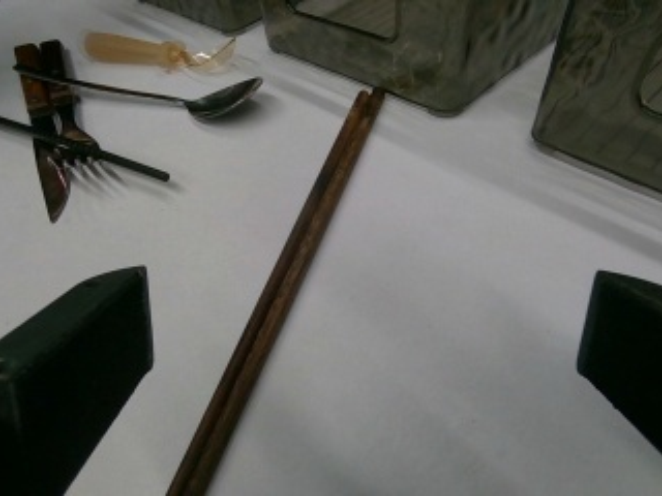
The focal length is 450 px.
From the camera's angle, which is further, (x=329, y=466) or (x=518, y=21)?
(x=518, y=21)

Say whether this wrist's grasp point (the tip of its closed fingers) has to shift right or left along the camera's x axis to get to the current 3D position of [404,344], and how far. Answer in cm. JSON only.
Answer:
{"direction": "right", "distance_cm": 1.9}

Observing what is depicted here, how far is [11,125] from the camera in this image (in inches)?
10.51

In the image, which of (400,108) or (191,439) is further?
(400,108)

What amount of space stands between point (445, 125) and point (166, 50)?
19.7 centimetres

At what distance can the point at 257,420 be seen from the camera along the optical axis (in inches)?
5.46

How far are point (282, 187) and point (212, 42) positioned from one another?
17.8 centimetres

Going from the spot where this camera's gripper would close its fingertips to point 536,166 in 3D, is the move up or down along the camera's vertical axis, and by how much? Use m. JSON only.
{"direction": "up", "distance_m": 0.042}

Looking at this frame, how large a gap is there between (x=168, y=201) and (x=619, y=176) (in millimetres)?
198

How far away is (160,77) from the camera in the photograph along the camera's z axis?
294 mm

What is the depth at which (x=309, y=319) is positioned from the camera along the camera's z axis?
161 millimetres

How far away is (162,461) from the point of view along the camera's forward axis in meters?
0.133

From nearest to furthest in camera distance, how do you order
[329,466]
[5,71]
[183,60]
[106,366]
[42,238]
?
1. [106,366]
2. [329,466]
3. [42,238]
4. [183,60]
5. [5,71]

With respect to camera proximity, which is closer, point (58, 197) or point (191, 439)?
point (191, 439)

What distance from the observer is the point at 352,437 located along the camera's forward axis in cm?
13.3

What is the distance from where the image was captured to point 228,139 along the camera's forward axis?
23.8 centimetres

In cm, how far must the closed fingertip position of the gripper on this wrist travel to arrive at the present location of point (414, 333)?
5.1

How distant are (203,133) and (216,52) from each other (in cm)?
9.2

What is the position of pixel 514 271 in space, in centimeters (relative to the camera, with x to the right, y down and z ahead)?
(6.6, 0.9, 16.4)

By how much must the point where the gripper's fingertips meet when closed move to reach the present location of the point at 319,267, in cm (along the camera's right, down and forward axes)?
(-1.0, 0.1, 6.3)

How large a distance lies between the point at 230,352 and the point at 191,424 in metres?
0.026

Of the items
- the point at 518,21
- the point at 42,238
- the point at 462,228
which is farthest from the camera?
the point at 518,21

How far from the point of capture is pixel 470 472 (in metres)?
0.123

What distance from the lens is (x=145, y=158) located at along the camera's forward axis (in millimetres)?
237

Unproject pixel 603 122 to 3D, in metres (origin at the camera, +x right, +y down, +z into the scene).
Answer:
(0.107, -0.049, 0.178)

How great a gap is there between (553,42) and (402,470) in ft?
0.836

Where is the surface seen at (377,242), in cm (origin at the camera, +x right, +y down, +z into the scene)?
(1.9, -0.2, 18.1)
